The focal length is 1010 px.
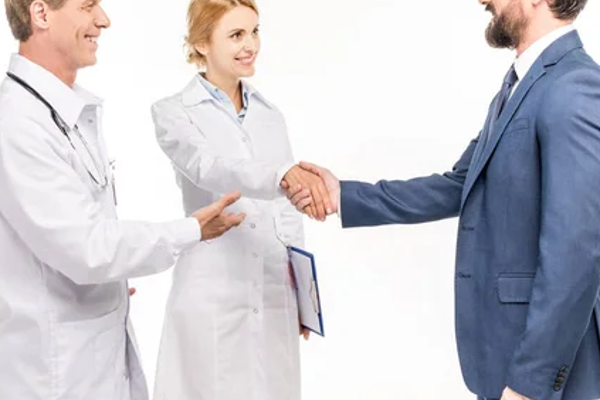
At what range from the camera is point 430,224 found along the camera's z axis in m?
5.04

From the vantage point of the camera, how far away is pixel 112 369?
2.77 metres

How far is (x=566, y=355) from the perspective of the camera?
247cm

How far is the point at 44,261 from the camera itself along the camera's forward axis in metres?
2.60

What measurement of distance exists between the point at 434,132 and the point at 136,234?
2.59 meters

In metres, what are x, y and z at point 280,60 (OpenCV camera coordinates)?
(-0.10, -0.69, 4.95)

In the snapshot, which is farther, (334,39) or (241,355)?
(334,39)

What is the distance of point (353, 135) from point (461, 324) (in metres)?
2.26

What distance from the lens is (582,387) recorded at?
2.59 m

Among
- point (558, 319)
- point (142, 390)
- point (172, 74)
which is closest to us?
point (558, 319)

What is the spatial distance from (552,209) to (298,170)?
3.82ft

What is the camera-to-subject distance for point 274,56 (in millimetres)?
4957

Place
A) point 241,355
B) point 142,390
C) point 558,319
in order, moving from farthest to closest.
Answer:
point 241,355
point 142,390
point 558,319

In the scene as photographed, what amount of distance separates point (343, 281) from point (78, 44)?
258cm

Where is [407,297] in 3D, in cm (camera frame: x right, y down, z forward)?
(54, 48, 503)

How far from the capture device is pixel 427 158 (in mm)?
4909

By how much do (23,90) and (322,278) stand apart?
2.66m

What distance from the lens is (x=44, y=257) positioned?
101 inches

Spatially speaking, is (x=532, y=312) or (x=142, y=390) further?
(x=142, y=390)

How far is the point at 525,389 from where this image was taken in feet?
8.11

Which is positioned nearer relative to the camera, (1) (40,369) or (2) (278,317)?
(1) (40,369)

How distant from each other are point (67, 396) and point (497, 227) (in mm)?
1216

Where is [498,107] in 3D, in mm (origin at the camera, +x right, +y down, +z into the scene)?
(558, -261, 2830)
